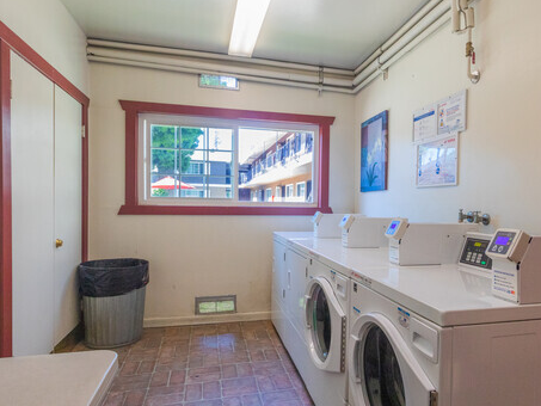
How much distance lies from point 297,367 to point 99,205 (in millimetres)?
2308

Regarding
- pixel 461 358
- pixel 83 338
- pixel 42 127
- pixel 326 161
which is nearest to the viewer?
pixel 461 358

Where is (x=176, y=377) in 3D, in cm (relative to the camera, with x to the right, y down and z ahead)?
(-63, 120, 242)

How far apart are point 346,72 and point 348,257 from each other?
2.51m

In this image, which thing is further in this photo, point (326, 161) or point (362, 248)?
point (326, 161)

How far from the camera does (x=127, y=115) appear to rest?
11.3 feet

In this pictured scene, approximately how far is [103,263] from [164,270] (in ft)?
1.68

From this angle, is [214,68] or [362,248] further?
[214,68]

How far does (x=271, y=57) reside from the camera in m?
3.52

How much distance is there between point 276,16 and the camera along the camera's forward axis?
275 cm

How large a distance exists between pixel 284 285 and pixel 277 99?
1.92 m

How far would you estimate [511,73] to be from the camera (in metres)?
1.73

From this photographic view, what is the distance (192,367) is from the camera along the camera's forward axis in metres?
2.57

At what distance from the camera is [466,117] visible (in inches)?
80.0

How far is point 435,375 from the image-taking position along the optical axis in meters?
0.91

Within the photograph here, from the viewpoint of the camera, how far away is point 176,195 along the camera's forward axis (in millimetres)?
3631

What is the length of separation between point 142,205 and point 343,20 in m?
2.37

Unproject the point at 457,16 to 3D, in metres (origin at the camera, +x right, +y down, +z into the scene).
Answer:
(1.10, -1.08, 2.00)

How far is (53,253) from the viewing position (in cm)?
267

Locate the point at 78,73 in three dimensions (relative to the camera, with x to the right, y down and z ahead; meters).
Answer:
(-1.55, -1.05, 3.16)

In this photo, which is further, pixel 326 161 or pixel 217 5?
pixel 326 161

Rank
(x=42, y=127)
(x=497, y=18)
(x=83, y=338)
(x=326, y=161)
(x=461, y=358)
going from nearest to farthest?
(x=461, y=358) → (x=497, y=18) → (x=42, y=127) → (x=83, y=338) → (x=326, y=161)

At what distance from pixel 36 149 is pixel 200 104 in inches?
59.1
